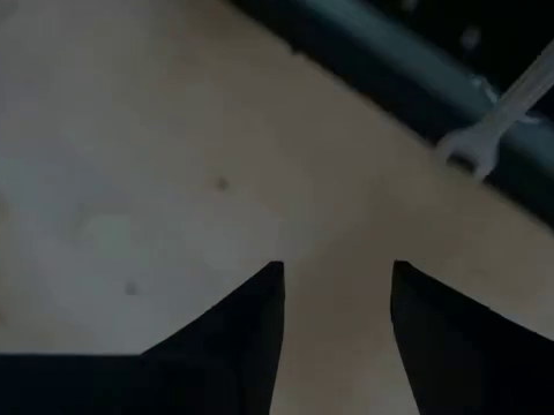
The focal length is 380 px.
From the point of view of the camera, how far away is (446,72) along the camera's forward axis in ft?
0.59

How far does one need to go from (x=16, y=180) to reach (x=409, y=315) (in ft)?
0.73

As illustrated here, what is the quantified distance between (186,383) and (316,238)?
159 millimetres

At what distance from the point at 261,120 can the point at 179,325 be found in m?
0.12

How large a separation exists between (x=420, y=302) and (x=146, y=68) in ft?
0.70

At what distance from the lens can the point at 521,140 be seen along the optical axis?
6.93 inches

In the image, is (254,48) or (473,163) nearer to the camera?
(473,163)

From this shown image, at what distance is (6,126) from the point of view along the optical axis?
225 mm

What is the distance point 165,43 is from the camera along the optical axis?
0.762 ft

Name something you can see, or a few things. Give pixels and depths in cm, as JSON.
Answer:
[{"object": "tabletop", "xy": [135, 197], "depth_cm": 20.8}, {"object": "hanging silver wrench", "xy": [528, 93], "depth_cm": 13.9}]

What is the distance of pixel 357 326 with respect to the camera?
18.3 centimetres

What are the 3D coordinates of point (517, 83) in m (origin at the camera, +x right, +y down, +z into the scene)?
(0.094, -0.049, 0.140)

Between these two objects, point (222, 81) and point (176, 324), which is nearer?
point (176, 324)

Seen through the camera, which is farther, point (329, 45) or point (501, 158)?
point (329, 45)

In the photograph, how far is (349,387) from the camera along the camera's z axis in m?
0.18

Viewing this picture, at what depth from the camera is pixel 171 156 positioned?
8.38 inches

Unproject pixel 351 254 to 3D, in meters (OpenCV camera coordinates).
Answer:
(0.039, 0.024, 0.192)

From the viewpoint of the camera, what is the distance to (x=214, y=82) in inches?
8.78
